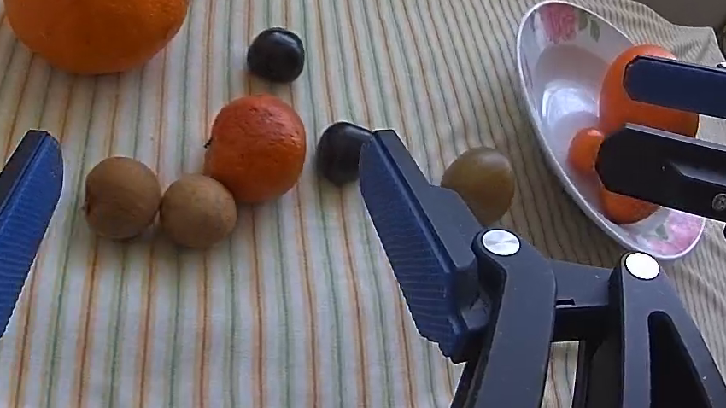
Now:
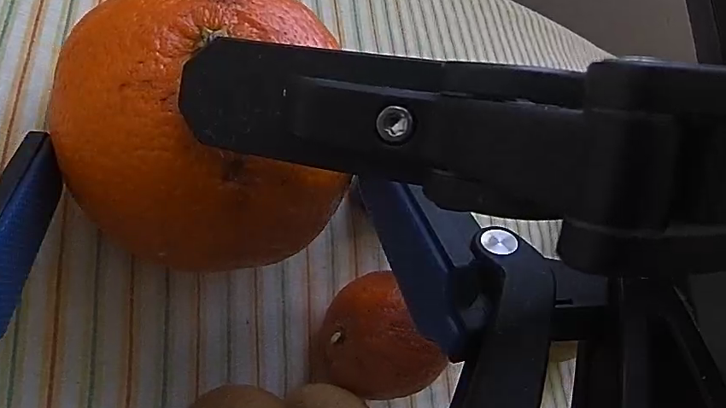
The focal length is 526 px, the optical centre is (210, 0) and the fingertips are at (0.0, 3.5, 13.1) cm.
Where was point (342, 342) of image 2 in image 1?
[220, 142]
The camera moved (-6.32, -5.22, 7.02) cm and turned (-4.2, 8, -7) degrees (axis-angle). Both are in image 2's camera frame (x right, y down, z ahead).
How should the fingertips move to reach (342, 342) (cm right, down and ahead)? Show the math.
Same point in image 1: (220, 142)
Lens distortion: too large to triangulate
Depth by eye ≈ 11.1 cm
Right of the camera ≈ 3.4 cm
Down from the camera ≈ 8.8 cm
Offset = (right, down, depth) - fingertips = (3.4, 8.8, 11.1) - (0.0, 3.5, 13.1) = (3.4, 5.3, -2.0) cm
Between the fingers? no
